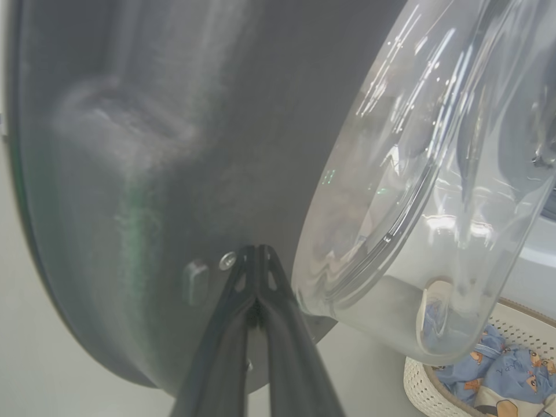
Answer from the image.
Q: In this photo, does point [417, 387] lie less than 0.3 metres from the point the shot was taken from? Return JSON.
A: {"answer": false}
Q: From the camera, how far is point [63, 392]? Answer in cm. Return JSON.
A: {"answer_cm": 45.8}
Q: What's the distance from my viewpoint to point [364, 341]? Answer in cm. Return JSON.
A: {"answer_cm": 58.8}
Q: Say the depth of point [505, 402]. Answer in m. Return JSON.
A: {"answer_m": 0.467}
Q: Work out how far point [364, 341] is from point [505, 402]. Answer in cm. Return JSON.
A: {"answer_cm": 23.8}
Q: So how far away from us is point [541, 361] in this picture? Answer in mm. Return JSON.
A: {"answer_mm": 524}
